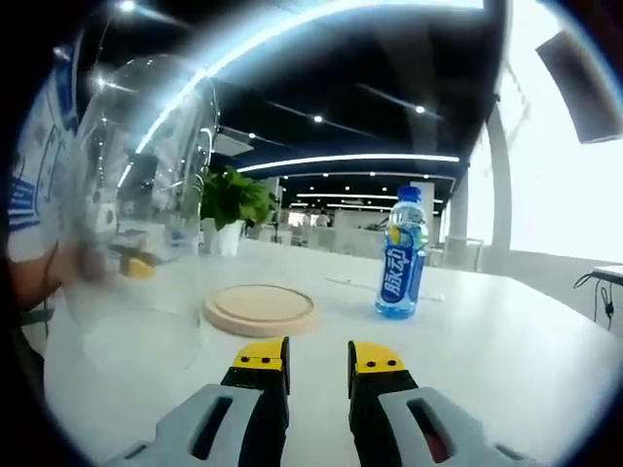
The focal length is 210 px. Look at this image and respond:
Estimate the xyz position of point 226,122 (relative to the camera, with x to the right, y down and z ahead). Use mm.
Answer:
(-1762, -2214, 3134)

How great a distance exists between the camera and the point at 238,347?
0.573ft

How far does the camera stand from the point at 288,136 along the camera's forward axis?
367.8 centimetres

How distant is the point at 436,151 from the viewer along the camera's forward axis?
3.371 m

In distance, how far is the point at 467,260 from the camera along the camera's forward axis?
6.042 ft

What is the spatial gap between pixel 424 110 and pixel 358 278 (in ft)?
10.401

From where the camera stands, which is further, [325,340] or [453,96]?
[453,96]

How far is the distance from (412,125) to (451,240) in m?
2.151

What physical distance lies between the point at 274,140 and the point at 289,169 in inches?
45.11

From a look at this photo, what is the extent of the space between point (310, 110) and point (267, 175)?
264.0 centimetres

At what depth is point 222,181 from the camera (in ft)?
2.003

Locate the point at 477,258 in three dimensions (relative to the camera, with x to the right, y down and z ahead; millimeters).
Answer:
(1750, 210, 1796)

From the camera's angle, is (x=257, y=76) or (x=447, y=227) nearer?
(x=257, y=76)

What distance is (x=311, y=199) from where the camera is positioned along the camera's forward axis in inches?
202.62

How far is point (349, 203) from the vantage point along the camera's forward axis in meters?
4.955

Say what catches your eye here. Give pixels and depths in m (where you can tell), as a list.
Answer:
- bottle [402, 255]: 0.285 m
- potted plant [232, 206]: 0.621 m
- table [526, 350]
- glass dome [146, 204]

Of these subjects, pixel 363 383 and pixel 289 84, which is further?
pixel 289 84

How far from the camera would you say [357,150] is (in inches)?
154.50
